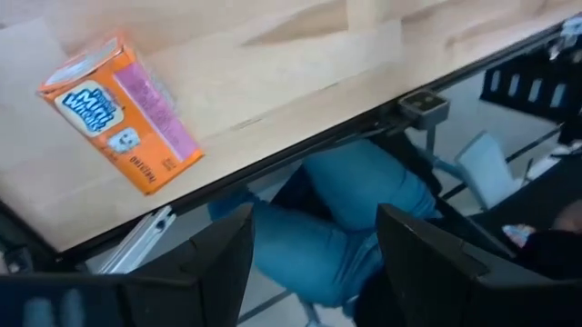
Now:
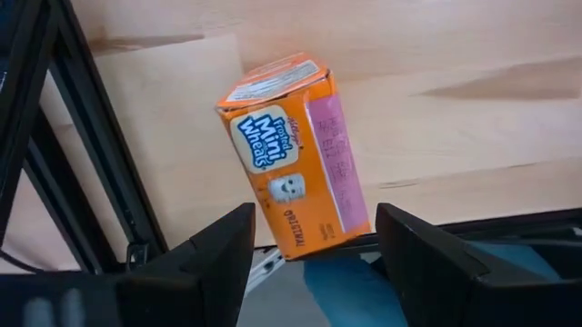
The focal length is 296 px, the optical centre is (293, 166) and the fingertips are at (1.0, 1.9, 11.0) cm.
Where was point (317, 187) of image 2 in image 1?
[147, 133]
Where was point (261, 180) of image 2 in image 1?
[101, 140]
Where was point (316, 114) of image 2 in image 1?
[126, 80]
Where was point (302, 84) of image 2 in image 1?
[106, 60]
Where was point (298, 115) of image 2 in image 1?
[111, 84]
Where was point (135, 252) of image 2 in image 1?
[16, 258]
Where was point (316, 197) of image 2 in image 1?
[150, 141]
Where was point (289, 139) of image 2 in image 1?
[111, 103]
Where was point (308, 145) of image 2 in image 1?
[128, 105]
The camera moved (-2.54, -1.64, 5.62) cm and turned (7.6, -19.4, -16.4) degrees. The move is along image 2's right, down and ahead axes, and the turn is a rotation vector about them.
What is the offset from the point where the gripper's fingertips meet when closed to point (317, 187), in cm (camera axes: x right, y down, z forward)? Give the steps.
In image 1: (147, 133)
Lens distortion: small
Without the rotation = (147, 133) rotated by (-7.6, 19.4, 16.4) degrees = (265, 151)
Parallax in x = 265 - 317 = -52 px
Pixels from centre = 265 - 293 = -28 px
Depth = (focal length * move right - pixels from centre * move ahead) / parallax = (296 * (-2.54) - (-28) * 5.62) / (-52) = (-751.84 - (-157.36)) / (-52) = -594.48 / (-52) = 11.4 cm
Right of the camera = (x - centre x) * depth / focal length = (317 - 293) * 11.4 / 296 = 0.9 cm
Down from the camera = (y - centre y) * depth / focal length = (187 - 166) * 11.4 / 296 = 0.8 cm
From the fingertips = (right, down, depth) - fingertips = (0.9, 0.8, 11.4) - (1.0, 1.9, 11.0) = (-0.1, -1.1, 0.4) cm
Would the fingertips close on that exact spot? maybe
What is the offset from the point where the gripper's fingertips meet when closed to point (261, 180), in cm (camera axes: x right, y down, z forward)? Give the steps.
In image 1: (101, 140)
Lens distortion: small
Without the rotation = (101, 140) rotated by (-7.6, 19.4, 16.4) degrees = (229, 148)
Parallax in x = 229 - 261 = -32 px
Pixels from centre = 229 - 293 = -64 px
Depth = (focal length * move right - pixels from centre * move ahead) / parallax = (296 * (-2.54) - (-64) * 5.62) / (-32) = (-751.84 - (-359.68)) / (-32) = -392.16 / (-32) = 12.3 cm
Right of the camera = (x - centre x) * depth / focal length = (261 - 293) * 12.3 / 296 = -1.3 cm
Down from the camera = (y - centre y) * depth / focal length = (180 - 166) * 12.3 / 296 = 0.6 cm
From the fingertips = (right, down, depth) - fingertips = (-1.3, 0.6, 12.3) - (1.0, 1.9, 11.0) = (-2.3, -1.3, 1.3) cm
Would the fingertips close on that exact spot? no
